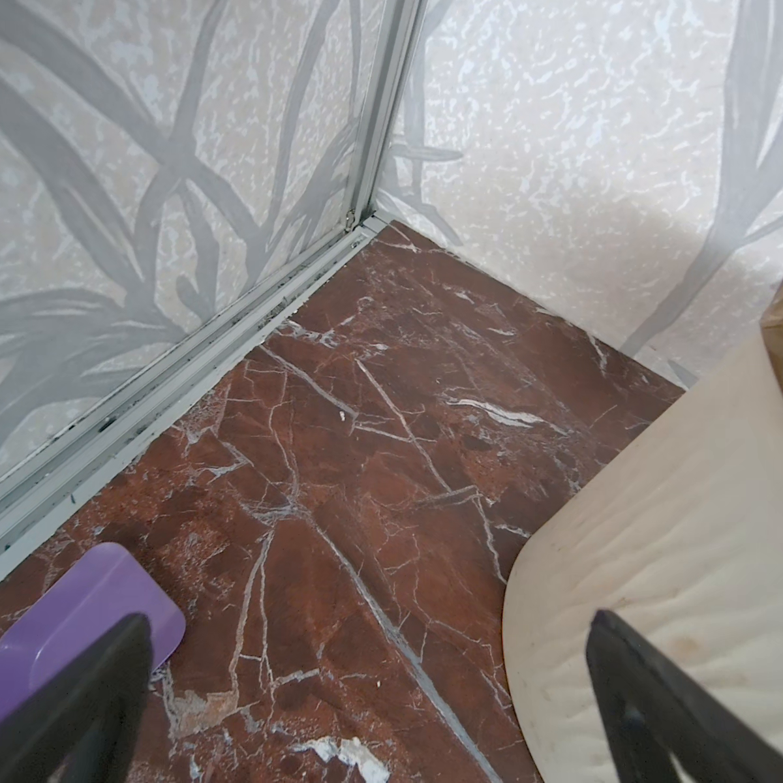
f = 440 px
the purple scraper depth along approach from fingertips - 4 in
the purple scraper L-R distance from jaws - left: 6 in
